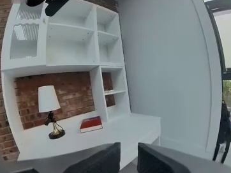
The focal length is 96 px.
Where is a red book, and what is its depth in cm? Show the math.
Location: (91, 123)
Endpoints: (80, 126), (101, 122)
Apparent size = √((101 − 80)² + (126 − 122)²) = 21 px
Physical size ≈ 17.1 cm
Depth = focal length × physical size ÷ apparent size = 96 × 17.1 ÷ 21 = 78.2 cm
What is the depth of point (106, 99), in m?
1.162
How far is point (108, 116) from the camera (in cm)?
97.6
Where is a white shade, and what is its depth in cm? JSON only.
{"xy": [49, 102], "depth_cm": 54.2}
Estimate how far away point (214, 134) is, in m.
0.721
